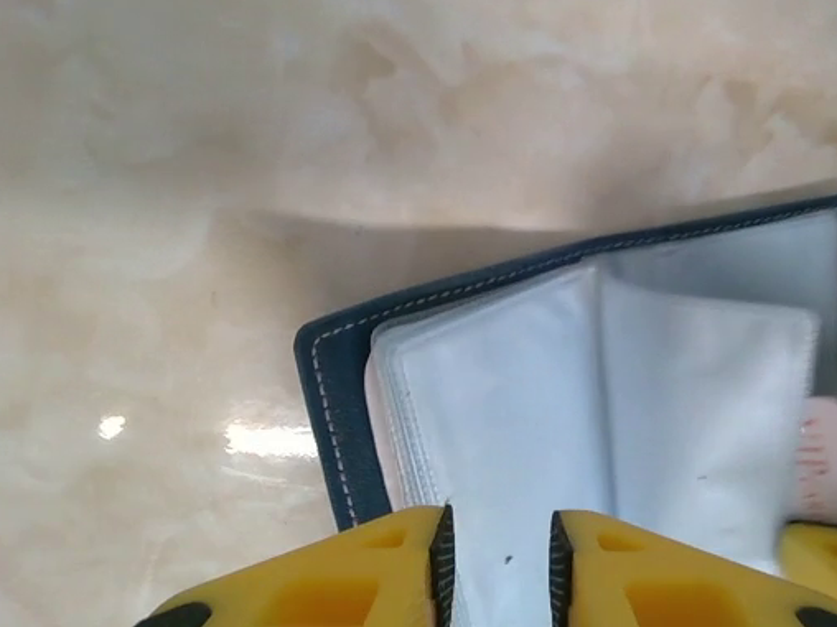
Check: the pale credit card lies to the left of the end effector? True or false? False
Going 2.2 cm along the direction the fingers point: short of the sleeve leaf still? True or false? True
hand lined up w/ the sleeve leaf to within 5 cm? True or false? True
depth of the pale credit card Approx. 14.3 cm
